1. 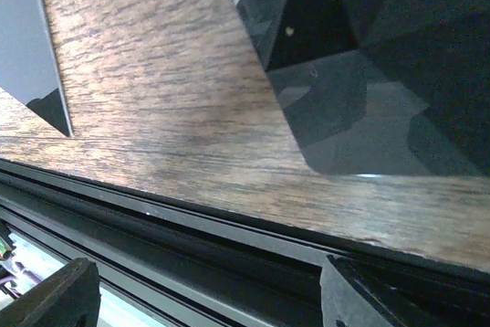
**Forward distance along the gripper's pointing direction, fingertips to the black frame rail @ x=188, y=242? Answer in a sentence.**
In the pointing direction, the distance still to close between the jaws and the black frame rail @ x=188, y=242 is 1.9 in.

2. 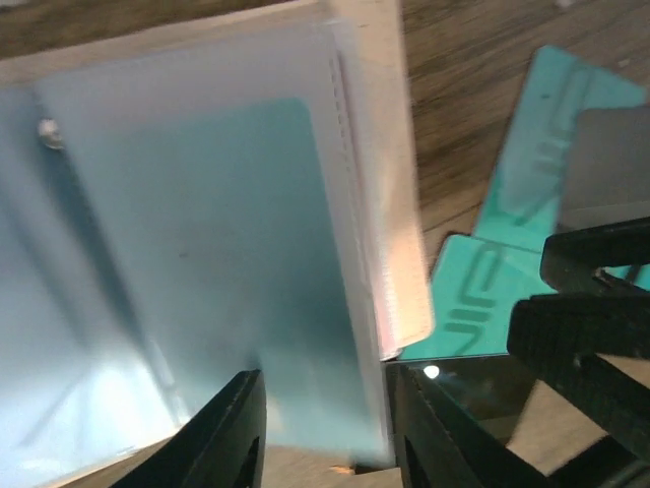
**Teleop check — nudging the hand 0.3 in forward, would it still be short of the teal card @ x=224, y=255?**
Yes

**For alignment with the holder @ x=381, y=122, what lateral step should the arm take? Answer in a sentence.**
The horizontal offset in the image from the tool tip to the holder @ x=381, y=122 is 0.5 in to the right.

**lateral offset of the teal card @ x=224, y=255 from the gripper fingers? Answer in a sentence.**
The left/right displacement of the teal card @ x=224, y=255 relative to the tool tip is 1.1 in to the left.

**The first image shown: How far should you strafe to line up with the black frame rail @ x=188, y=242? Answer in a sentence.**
Measured left/right from the fingertips, the black frame rail @ x=188, y=242 sits 0.4 in to the left.

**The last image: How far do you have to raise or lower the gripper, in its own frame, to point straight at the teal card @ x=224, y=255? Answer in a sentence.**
The vertical component of the teal card @ x=224, y=255's offset from the gripper axis, in the wrist image, is 1.0 in up.

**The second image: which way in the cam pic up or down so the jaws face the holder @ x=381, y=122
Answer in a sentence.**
To be aimed dead at the holder @ x=381, y=122, I should move in my camera view up.

